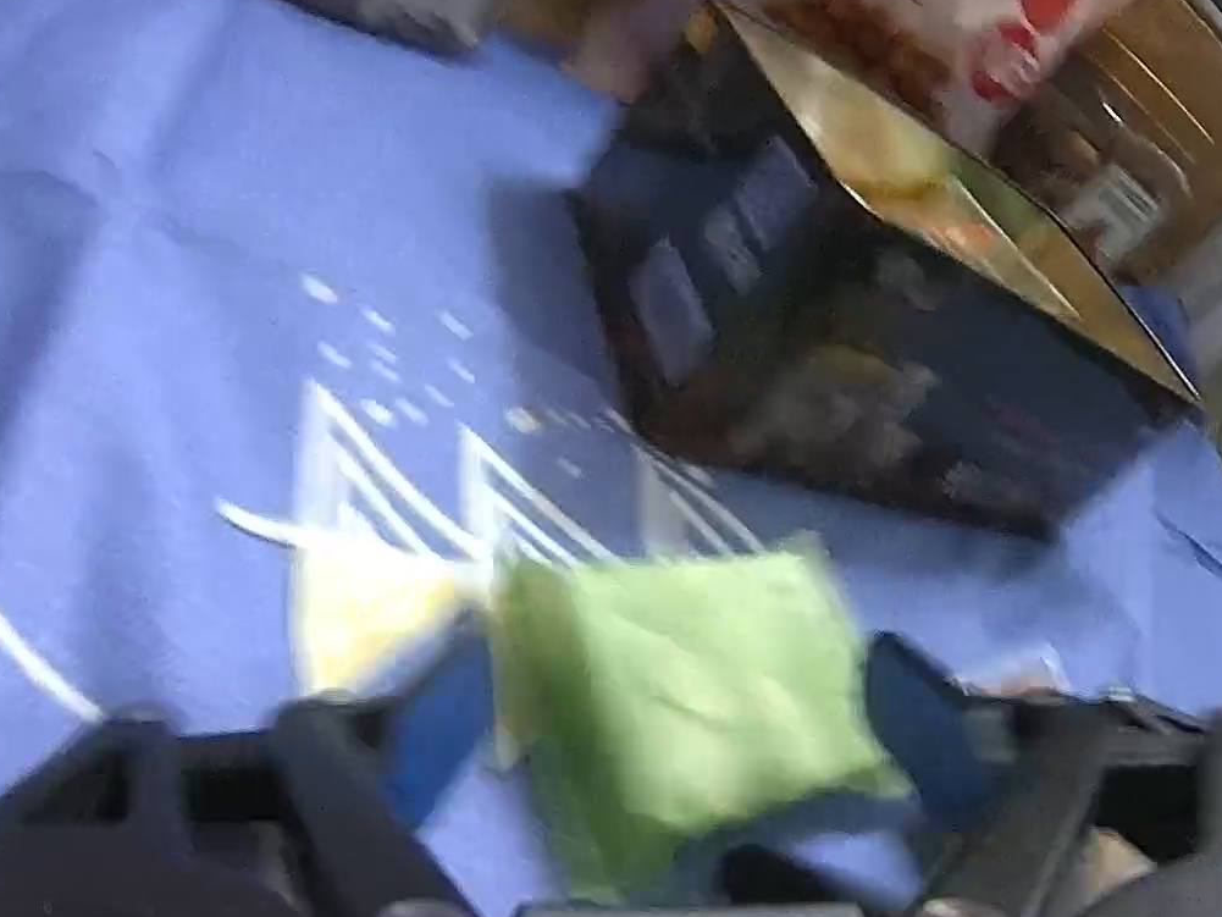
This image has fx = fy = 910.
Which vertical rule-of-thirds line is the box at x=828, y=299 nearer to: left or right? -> right
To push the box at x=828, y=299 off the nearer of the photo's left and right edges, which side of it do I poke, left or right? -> left
